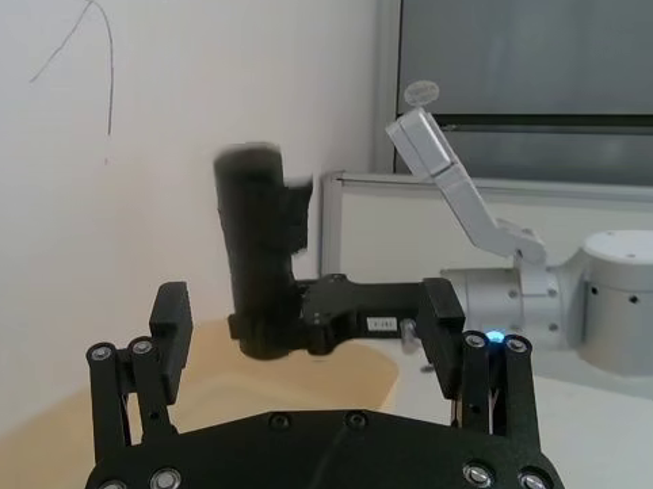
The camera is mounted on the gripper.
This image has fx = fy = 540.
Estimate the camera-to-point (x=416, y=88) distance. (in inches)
Approximately 42.3 inches.
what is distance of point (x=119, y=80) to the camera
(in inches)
18.6 inches.
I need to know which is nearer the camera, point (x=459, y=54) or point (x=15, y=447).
Point (x=15, y=447), by the look of it.
